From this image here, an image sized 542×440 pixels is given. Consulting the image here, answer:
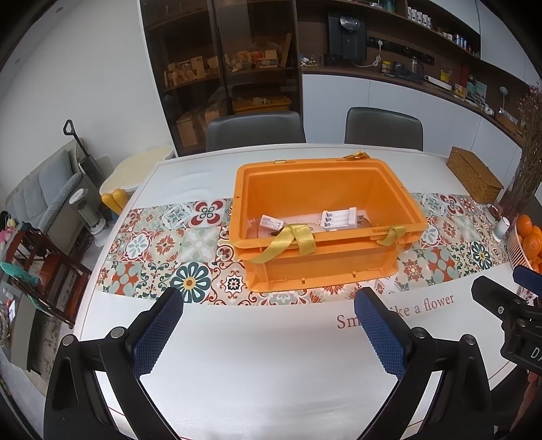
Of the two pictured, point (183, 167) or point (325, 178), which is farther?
point (183, 167)

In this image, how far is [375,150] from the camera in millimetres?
687

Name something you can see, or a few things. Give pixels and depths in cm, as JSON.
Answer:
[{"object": "small white box", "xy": [271, 223], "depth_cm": 41.1}, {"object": "white battery charger", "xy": [340, 219], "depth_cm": 41.4}, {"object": "orange plastic crate", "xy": [400, 196], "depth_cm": 30.7}]

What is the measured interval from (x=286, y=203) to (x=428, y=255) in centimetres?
35.2

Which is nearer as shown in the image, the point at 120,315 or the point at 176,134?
the point at 120,315

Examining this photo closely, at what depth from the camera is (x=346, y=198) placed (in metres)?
0.428

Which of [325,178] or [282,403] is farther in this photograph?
[325,178]

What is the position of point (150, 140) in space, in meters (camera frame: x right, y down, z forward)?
(-1.028, -0.779, 1.474)

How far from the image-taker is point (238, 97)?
50.14 inches

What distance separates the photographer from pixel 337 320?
0.317m

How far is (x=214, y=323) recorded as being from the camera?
0.330 meters

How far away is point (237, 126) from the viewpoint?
28.26 inches

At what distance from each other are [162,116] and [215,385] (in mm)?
1405

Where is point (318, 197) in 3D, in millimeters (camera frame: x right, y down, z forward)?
(104, -69, 424)

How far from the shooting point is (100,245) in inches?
58.78

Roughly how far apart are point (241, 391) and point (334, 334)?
0.177m

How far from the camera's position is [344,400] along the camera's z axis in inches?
8.76

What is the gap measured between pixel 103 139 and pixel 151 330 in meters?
2.166
